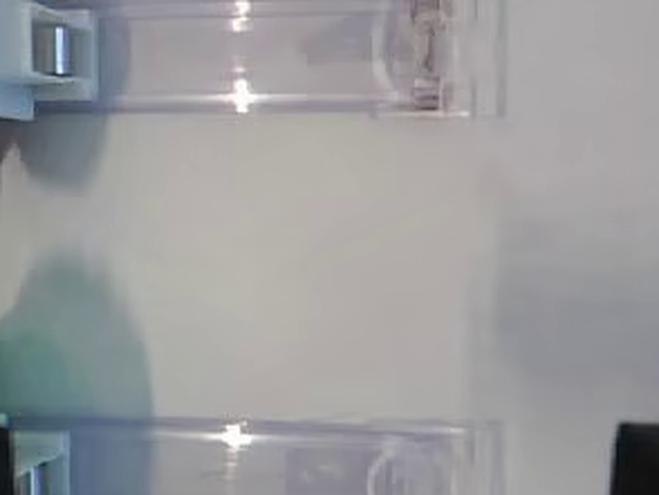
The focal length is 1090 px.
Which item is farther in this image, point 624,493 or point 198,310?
point 198,310

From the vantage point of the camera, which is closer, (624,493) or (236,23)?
(624,493)

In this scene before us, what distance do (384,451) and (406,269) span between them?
53 millimetres

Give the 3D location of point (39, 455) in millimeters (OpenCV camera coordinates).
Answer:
(-83, 59, 310)

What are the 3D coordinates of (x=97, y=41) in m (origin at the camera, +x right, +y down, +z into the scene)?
(-0.069, -0.061, 0.324)

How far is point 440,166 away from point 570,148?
0.036 meters

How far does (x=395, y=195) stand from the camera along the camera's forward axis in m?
0.312

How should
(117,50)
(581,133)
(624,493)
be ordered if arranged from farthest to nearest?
(117,50)
(581,133)
(624,493)

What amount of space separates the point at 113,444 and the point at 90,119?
98 millimetres

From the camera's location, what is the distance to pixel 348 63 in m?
0.313

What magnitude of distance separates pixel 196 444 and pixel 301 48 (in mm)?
121

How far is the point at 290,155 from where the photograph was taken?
317 millimetres

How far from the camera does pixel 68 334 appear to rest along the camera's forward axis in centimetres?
33.1

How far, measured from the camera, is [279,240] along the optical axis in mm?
319

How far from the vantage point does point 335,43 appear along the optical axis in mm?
314

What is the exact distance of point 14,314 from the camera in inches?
13.16

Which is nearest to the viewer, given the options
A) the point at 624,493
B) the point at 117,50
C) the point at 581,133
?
the point at 624,493

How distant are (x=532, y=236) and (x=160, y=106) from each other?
4.52 inches

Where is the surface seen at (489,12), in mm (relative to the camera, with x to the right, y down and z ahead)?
(44, -65, 306)

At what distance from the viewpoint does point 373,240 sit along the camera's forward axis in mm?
314

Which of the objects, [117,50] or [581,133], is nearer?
[581,133]

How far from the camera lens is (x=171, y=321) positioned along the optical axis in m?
0.325

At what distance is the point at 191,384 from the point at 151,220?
1.98 inches
